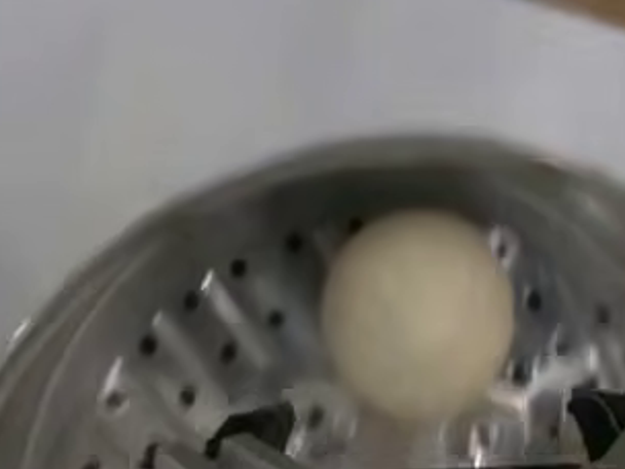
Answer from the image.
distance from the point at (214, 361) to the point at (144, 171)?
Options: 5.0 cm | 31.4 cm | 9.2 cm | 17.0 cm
17.0 cm
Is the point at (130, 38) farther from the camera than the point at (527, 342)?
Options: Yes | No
Yes
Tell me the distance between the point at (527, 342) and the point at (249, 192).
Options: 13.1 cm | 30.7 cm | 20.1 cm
13.1 cm
